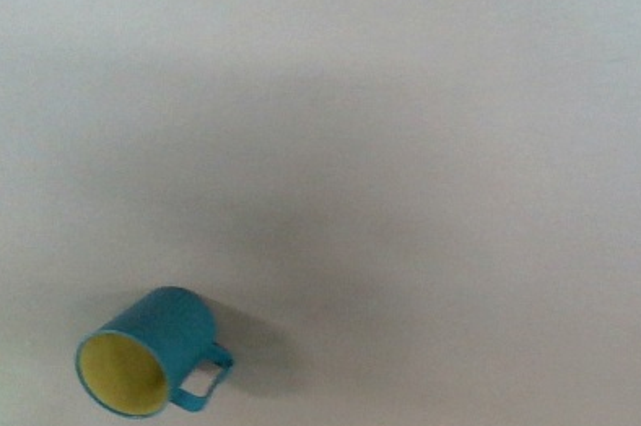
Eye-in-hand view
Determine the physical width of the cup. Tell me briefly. The width of the cup is 11.4 cm.
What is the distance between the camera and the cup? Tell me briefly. Seen from the camera, the cup lies at a depth of 52.2 cm.
